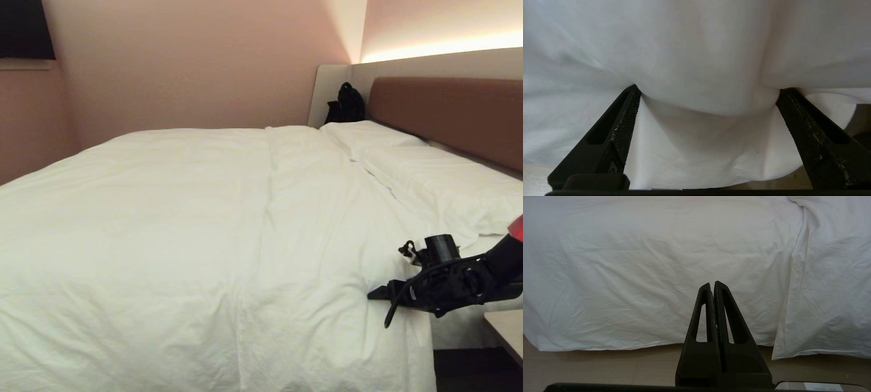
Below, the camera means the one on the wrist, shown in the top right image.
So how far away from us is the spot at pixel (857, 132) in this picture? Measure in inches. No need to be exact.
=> 22 in
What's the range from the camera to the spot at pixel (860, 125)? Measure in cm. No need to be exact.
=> 54 cm
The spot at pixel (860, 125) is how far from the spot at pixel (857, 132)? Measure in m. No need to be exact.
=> 0.02 m
